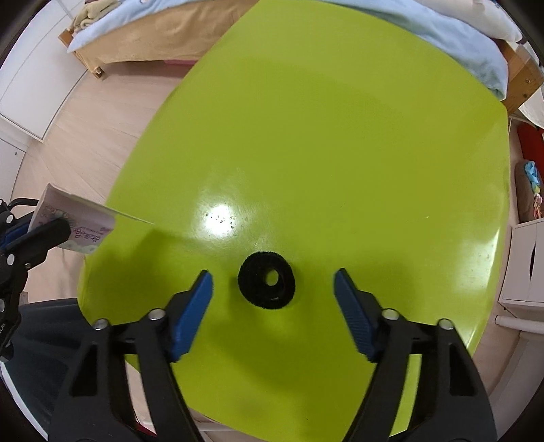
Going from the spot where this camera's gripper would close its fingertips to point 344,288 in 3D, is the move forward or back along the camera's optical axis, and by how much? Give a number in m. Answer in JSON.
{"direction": "back", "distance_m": 0.035}

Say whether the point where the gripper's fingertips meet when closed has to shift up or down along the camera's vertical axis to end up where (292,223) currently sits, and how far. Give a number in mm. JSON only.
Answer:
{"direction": "up", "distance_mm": 34}

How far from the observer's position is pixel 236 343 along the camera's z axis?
0.118 meters

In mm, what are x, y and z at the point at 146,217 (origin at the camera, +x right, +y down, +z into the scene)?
(-96, -2, 141)

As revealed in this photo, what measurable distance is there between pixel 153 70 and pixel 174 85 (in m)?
0.275

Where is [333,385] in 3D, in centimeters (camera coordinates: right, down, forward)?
(4.3, 11.4, 10.7)

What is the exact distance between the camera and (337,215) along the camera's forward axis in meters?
0.132

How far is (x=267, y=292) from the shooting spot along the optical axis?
0.393 ft

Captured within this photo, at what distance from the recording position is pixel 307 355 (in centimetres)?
11.4

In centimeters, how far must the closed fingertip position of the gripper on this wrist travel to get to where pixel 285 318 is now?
2.7

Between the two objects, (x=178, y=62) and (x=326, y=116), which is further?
(x=178, y=62)

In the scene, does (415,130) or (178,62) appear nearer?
(415,130)

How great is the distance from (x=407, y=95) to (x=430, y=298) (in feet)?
0.621

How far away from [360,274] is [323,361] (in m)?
0.063

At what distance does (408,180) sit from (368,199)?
0.135 ft

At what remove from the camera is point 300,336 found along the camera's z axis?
117 mm

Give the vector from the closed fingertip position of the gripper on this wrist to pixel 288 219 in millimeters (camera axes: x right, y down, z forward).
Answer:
(10, -37, 4)

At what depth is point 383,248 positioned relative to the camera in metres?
0.125

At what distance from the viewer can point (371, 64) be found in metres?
0.161

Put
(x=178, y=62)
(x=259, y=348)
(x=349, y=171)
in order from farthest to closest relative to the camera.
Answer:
(x=178, y=62) > (x=349, y=171) > (x=259, y=348)

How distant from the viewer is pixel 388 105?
0.148 metres

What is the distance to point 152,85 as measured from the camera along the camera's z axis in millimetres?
693

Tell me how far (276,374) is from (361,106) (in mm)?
217

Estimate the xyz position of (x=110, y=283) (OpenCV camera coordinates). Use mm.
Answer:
(-135, 53, 131)

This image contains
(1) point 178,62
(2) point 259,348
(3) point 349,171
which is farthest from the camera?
(1) point 178,62

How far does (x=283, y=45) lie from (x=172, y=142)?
0.537ft

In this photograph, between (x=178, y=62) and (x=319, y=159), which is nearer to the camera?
(x=319, y=159)
